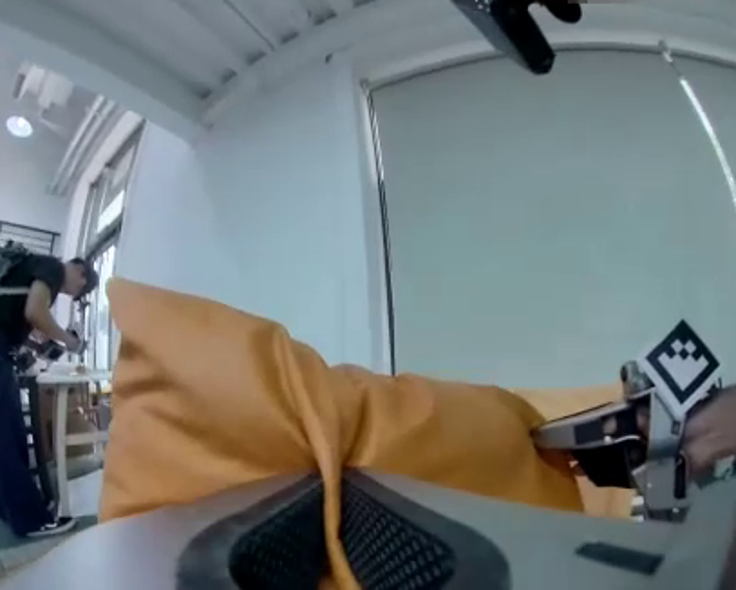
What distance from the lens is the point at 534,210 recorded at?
1.042 metres

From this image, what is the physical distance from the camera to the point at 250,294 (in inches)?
47.26

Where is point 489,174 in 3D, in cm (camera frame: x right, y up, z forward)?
(52.7, 52.3, 112.3)

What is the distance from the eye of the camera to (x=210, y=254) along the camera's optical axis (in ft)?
4.490

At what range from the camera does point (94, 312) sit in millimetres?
2835

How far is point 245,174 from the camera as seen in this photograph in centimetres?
136.4

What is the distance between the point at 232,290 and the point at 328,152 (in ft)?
2.612

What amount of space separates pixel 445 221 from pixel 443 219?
1.1 centimetres

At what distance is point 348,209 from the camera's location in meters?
1.078

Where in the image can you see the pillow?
[217,409]

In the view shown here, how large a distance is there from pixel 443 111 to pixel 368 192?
1.998 feet

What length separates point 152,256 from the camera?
65.07 inches

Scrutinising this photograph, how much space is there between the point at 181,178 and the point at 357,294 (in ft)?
5.533

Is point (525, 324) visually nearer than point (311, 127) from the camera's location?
Yes

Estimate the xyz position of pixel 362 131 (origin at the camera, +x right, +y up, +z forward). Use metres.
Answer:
(-0.011, 0.775, 1.214)

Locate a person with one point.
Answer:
[0, 391]

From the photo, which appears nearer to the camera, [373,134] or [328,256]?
[328,256]

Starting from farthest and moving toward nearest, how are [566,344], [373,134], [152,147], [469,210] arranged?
1. [152,147]
2. [373,134]
3. [469,210]
4. [566,344]

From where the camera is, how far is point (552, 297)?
3.203 ft
